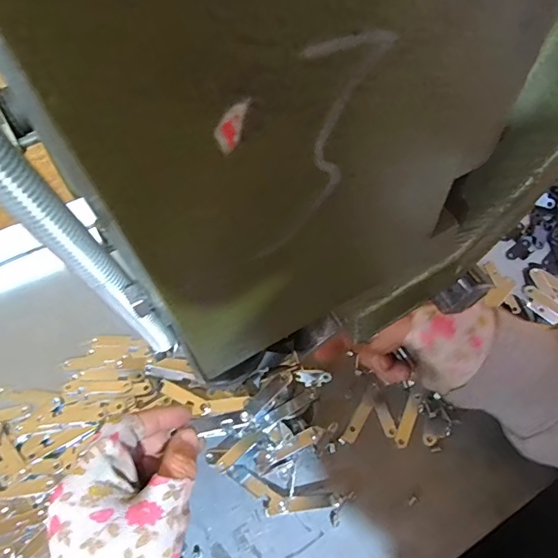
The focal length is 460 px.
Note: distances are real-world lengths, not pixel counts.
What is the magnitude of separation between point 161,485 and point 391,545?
16.5 centimetres

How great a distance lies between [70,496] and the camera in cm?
24.3

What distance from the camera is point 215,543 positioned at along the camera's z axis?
1.041ft

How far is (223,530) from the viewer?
1.052ft

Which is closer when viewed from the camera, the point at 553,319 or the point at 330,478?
the point at 330,478

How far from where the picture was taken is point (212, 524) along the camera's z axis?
322 millimetres

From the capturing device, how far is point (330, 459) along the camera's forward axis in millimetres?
340

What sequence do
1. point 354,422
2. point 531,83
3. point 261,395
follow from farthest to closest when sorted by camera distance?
point 354,422
point 261,395
point 531,83

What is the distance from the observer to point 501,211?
0.155 metres

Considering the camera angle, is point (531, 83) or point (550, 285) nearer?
point (531, 83)

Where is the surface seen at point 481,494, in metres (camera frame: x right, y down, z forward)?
(0.144, 0.153, 0.319)

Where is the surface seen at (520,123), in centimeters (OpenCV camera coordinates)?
(8.1, -5.2, 14.8)

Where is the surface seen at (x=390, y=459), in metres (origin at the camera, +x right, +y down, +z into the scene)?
(0.083, 0.133, 0.333)

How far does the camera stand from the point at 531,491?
0.317 meters

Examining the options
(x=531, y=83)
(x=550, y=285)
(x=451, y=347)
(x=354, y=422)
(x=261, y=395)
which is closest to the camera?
(x=531, y=83)

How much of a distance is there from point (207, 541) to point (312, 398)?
0.120m

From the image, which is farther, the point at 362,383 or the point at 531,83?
the point at 362,383

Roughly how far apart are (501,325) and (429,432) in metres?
0.111

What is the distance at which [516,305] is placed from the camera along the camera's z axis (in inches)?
15.05

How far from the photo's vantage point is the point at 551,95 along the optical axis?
140 mm

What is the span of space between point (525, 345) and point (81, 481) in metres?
0.266

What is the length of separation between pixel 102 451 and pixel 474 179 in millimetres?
234

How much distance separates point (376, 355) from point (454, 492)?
112mm
